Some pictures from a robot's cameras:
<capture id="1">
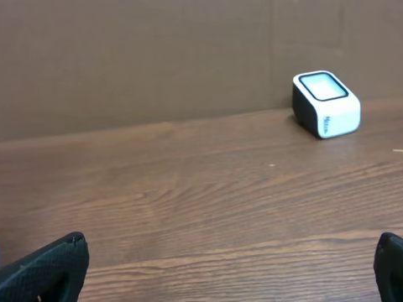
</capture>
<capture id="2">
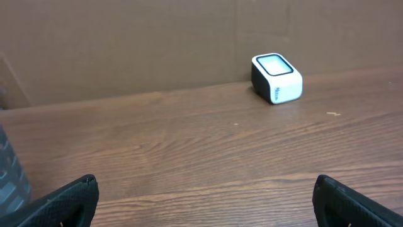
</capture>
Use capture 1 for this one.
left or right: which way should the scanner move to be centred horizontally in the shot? left
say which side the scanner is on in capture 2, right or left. right
